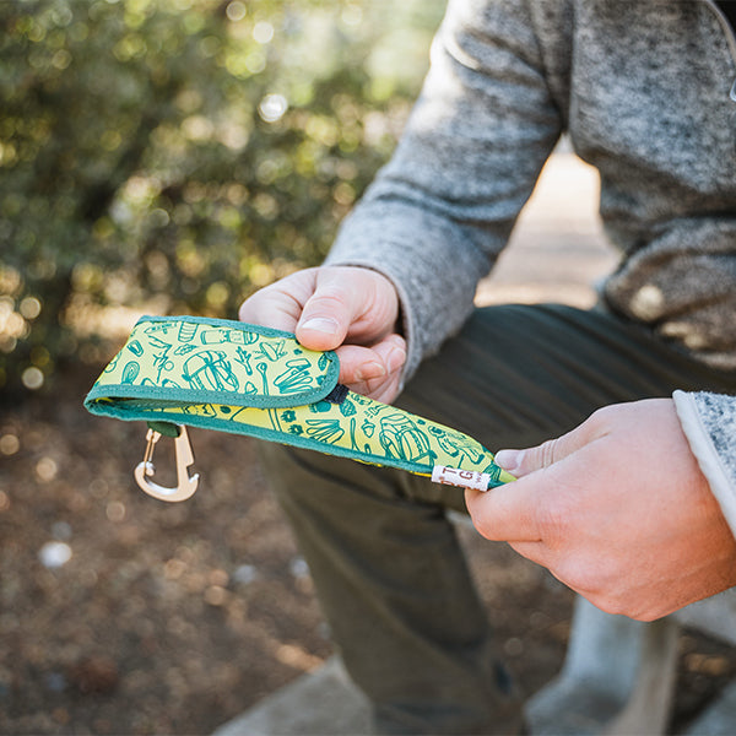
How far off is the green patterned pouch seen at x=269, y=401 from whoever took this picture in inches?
23.8
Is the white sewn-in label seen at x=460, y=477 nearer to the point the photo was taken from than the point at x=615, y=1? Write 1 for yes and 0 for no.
1
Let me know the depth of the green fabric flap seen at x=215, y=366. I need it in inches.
24.0
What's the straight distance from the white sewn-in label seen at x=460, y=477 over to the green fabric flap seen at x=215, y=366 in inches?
5.2
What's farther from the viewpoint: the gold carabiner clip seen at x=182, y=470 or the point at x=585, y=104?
point at x=585, y=104
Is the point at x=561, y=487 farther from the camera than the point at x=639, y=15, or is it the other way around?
point at x=639, y=15
